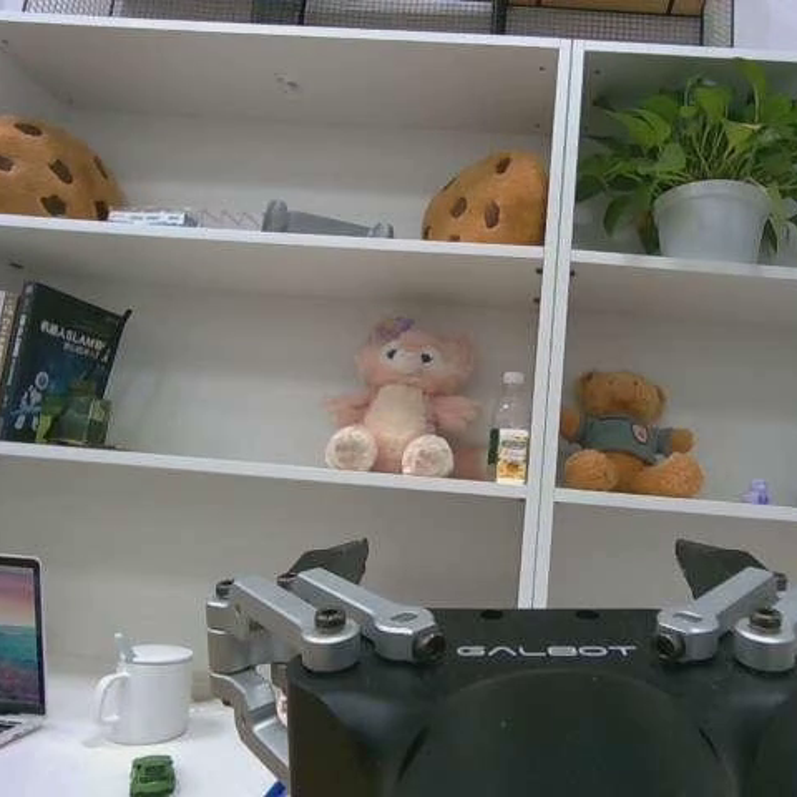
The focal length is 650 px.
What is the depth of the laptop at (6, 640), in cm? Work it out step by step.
Actual size: about 20.7 cm
Endpoints: (6, 557), (6, 743)
Apparent size = 743 - 557 = 186 px
Distance from the camera = focal length * actual size / apparent size = 650 * 20.7 / 186 = 72.3 cm
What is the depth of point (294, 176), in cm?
122.4
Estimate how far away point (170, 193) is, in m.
1.229
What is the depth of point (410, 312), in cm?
117.9
